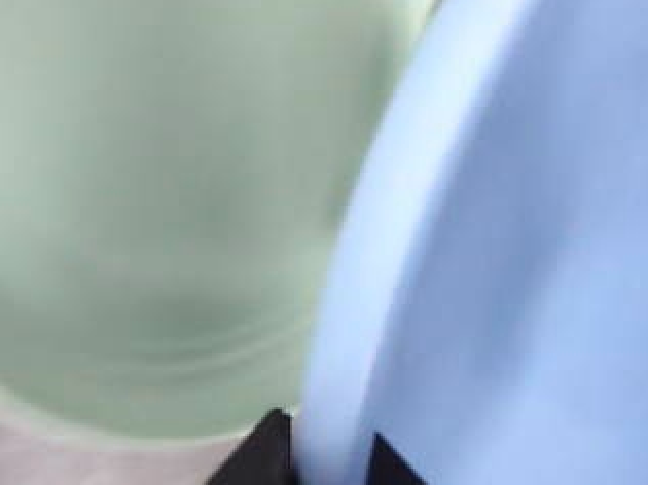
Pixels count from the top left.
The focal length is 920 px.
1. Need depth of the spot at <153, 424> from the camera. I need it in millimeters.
About 259 millimeters from the camera.
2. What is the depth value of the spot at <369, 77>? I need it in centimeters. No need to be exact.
Somewhere near 28 centimeters.
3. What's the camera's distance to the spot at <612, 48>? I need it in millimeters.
Roughly 150 millimeters from the viewpoint.
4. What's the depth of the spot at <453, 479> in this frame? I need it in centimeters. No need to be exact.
Looks like 16 centimeters.
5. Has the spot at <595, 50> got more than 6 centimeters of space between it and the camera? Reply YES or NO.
YES
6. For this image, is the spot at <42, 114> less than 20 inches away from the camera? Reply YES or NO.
YES
